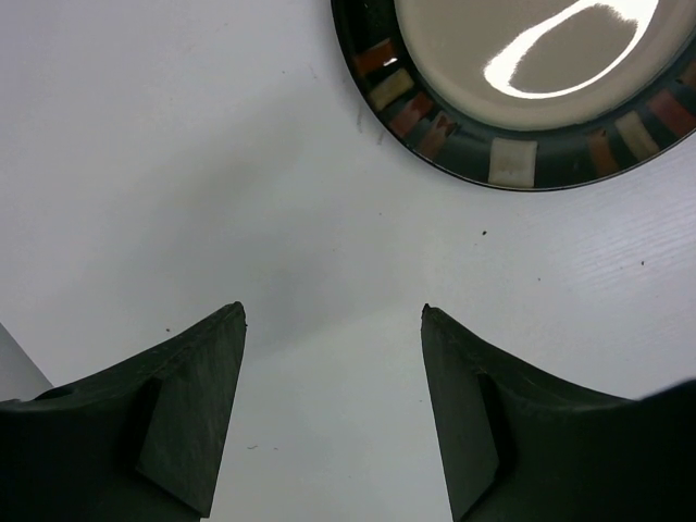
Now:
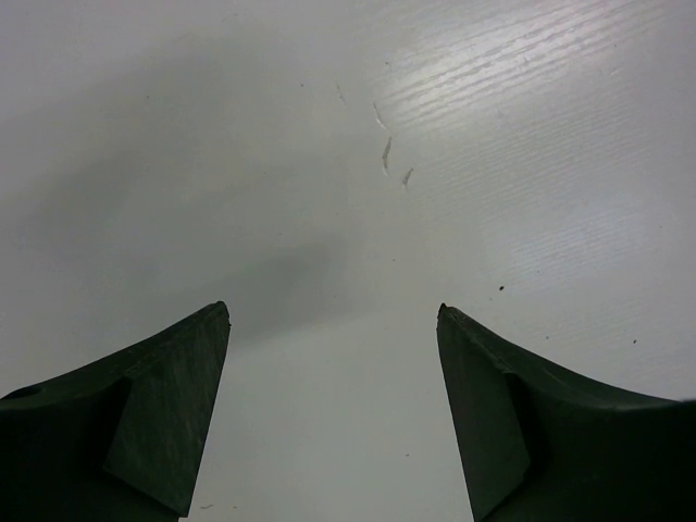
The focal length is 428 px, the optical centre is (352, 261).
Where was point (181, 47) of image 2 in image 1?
[189, 56]
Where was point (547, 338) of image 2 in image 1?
[539, 280]
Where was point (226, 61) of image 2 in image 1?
[223, 61]
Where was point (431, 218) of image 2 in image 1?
[406, 172]
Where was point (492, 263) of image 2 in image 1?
[470, 209]
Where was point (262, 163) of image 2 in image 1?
[260, 140]
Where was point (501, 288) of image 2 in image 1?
[484, 233]
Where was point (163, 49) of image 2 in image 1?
[177, 59]
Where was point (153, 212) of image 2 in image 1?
[184, 189]
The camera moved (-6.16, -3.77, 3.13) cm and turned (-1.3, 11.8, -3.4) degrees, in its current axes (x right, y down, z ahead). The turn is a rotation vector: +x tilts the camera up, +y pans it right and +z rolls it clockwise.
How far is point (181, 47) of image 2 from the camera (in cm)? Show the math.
In image 1: (189, 56)
Lens distortion: small
With the camera's turn undone = (189, 56) rotated by (1.3, -11.8, 3.4) degrees = (90, 8)
Parallax in x = 90 - 181 = -91 px
Pixels from centre = 90 - 352 = -262 px
Depth = (focal length * move right - pixels from centre * move ahead) / parallax = (428 * (-6.16) - (-262) * 3.13) / (-91) = (-2636.48 - (-820.06)) / (-91) = -1816.42 / (-91) = 20.0 cm
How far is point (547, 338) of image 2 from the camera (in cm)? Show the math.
In image 1: (539, 280)
Lens distortion: small
With the camera's turn undone = (539, 280) rotated by (1.3, -11.8, 3.4) degrees = (440, 277)
Parallax in x = 440 - 547 = -107 px
Pixels from centre = 440 - 352 = 88 px
Depth = (focal length * move right - pixels from centre * move ahead) / parallax = (428 * (-6.16) - 88 * 3.13) / (-107) = (-2636.48 - 275.44) / (-107) = -2911.92 / (-107) = 27.2 cm
